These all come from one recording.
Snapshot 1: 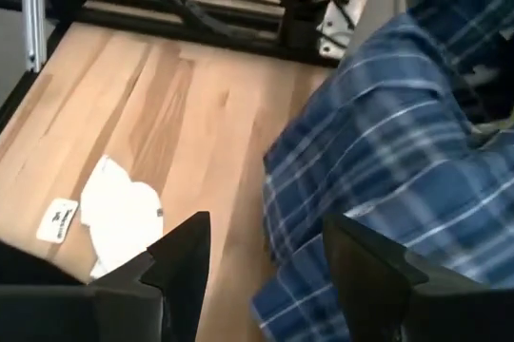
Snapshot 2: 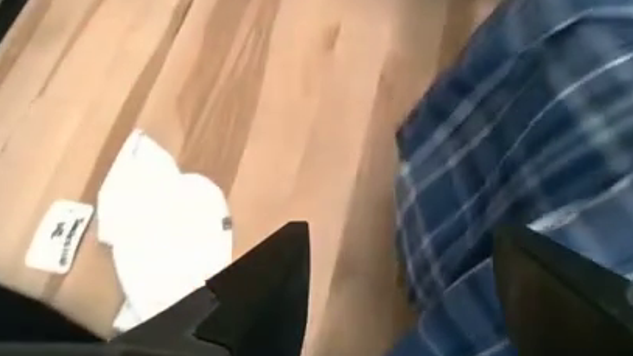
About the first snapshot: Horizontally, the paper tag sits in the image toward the left.
